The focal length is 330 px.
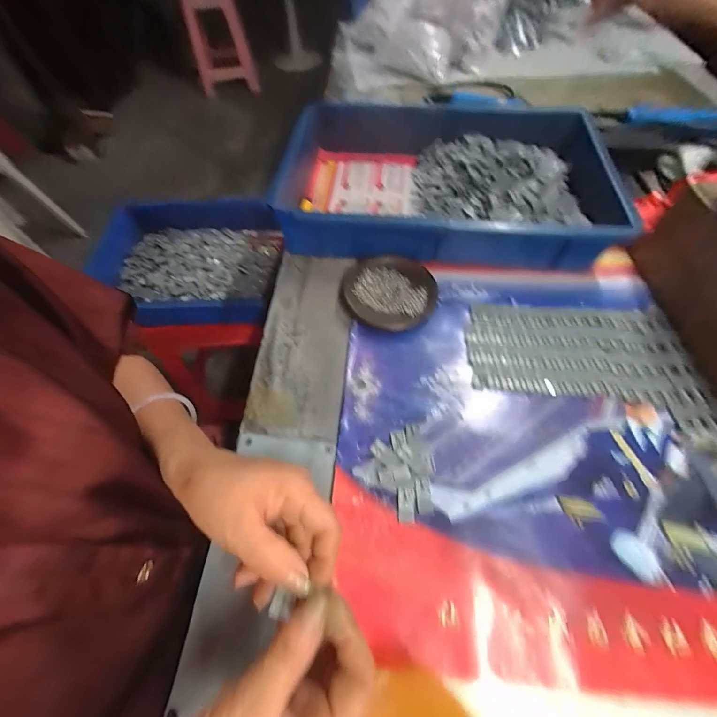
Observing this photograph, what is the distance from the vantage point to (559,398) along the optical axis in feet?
1.13

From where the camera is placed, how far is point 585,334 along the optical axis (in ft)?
1.25

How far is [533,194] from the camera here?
1.521ft

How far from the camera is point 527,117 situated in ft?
1.60

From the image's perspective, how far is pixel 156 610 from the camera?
237 mm

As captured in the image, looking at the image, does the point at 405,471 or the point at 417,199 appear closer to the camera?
the point at 405,471

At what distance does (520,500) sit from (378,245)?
1.049ft

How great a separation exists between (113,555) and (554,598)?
1.037 ft

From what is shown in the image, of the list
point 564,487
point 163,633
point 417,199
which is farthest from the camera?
point 417,199

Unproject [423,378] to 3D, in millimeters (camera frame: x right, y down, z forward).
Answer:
(70, 21, 358)

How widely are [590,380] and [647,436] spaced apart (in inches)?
2.73

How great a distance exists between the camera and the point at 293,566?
20.0cm

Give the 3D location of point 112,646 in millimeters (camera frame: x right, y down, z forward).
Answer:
(-147, 173, 200)

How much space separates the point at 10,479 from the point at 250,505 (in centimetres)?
12.3

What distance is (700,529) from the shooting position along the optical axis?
28.1 centimetres

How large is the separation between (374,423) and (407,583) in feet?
0.45

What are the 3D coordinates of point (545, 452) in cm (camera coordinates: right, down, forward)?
(17.9, 9.0, 31.8)

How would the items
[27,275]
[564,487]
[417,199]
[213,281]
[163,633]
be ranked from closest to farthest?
[27,275]
[163,633]
[564,487]
[417,199]
[213,281]

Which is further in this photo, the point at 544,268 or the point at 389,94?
the point at 389,94

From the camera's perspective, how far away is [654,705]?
0.749ft

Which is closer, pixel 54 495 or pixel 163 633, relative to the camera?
pixel 54 495

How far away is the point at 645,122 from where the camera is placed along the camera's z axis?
0.54m
